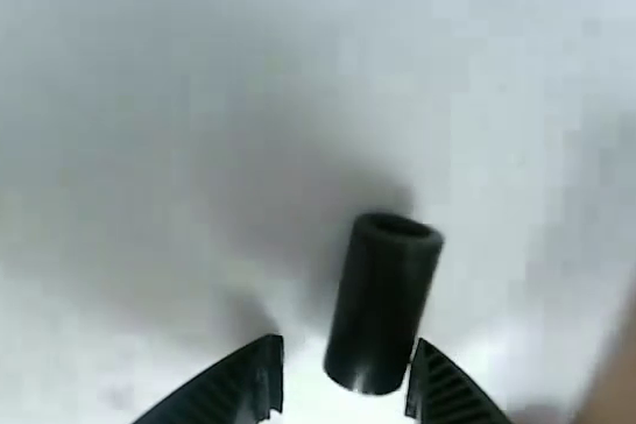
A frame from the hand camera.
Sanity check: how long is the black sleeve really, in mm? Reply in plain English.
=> The span of the black sleeve along its longest direction is 38 millimetres.
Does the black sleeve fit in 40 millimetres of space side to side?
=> yes
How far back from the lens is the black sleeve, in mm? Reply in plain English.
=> The distance from the camera to the black sleeve is 104 millimetres.
